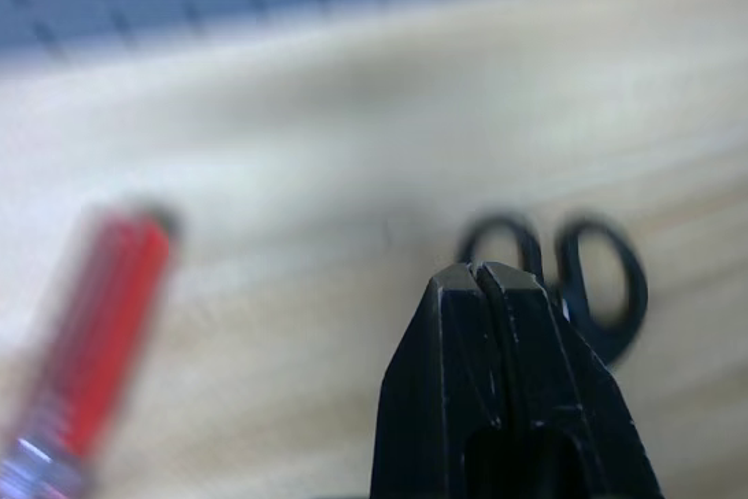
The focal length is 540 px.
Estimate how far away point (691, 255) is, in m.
0.197
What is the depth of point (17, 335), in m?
0.156
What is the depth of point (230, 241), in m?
0.175
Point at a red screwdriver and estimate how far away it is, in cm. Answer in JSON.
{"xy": [91, 370], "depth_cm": 15.0}
